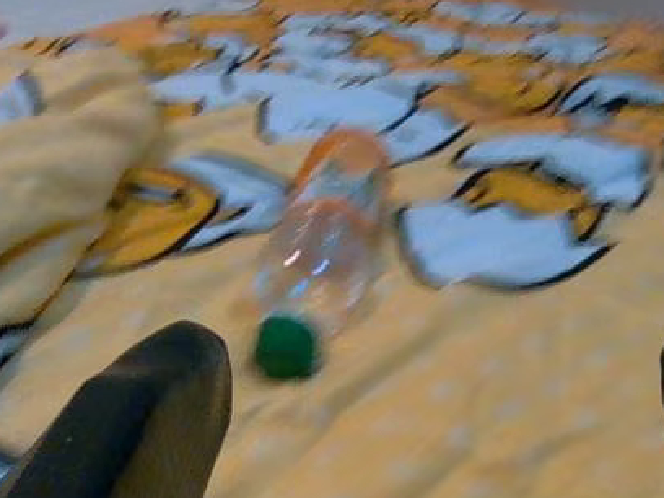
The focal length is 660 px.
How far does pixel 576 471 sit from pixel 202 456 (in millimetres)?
193

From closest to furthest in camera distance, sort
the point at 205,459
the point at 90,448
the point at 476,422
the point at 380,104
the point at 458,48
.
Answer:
the point at 90,448, the point at 205,459, the point at 476,422, the point at 380,104, the point at 458,48

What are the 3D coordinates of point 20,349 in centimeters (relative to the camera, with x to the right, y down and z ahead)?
(-13.4, 4.4, 29.9)

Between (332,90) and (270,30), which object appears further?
(270,30)

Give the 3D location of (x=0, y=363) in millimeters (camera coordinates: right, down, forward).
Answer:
(-139, 49, 292)

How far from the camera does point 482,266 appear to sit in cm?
35.4

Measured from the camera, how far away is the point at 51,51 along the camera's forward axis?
717 millimetres

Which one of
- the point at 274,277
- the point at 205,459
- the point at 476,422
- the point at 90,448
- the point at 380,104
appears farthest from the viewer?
the point at 380,104

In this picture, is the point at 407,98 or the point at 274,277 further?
the point at 407,98

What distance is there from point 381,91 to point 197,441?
0.566 metres

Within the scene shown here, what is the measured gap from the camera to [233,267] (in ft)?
1.150

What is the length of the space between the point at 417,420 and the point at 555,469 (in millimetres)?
57

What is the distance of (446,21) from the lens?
970mm

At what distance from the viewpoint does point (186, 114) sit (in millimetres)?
531

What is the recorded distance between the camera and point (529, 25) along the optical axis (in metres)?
0.973

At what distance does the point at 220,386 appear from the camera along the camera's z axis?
10.1 centimetres

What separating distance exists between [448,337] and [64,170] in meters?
0.217

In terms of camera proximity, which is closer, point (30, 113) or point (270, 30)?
point (30, 113)

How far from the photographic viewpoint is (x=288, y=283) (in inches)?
13.16

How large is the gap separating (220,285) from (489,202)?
181mm

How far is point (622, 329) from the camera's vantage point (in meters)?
0.309

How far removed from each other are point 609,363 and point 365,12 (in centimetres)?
81.4

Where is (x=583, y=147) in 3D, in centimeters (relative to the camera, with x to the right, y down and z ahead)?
(19.7, -8.0, 50.8)
